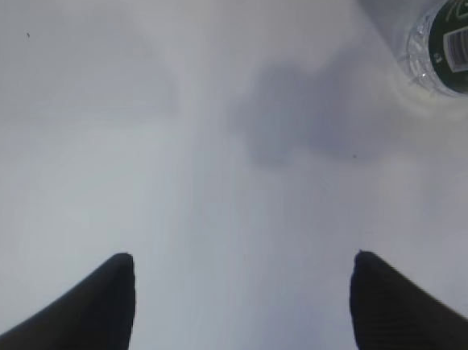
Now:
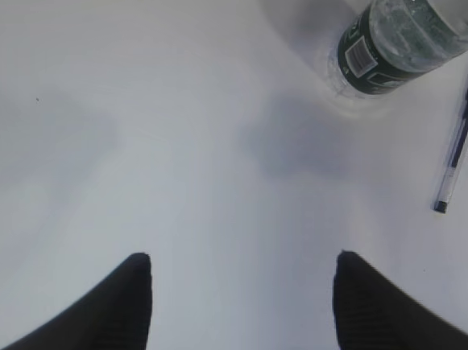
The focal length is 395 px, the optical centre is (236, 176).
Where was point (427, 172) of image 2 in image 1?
out of view
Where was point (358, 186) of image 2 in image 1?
[412, 199]
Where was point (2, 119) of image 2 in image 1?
out of view
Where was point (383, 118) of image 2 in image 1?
[460, 120]
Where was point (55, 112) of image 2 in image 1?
[52, 56]
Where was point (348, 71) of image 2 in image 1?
[441, 60]
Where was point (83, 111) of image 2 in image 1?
[87, 60]
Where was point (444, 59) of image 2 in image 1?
out of view
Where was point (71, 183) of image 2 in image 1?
[65, 150]
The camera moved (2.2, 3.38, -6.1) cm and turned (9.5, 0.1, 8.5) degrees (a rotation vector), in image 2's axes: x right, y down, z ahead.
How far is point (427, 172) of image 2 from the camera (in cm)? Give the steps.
In image 1: out of view, so can't triangulate
Depth ≈ 33.1 cm
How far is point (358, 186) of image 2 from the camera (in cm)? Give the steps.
In image 1: (412, 199)
Lens distortion: small
Without the rotation = (412, 199) rotated by (-9.5, -0.1, -8.5) degrees = (421, 239)
Parallax in x = 421 - 358 = 63 px
Pixels from centre = 421 - 236 = 185 px
Depth = (focal length * move right - pixels from centre * move ahead) / parallax = (395 * 2.2 - 185 * (-6.1)) / 63 = (869 - (-1128.5)) / 63 = 1997.5 / 63 = 31.7 cm
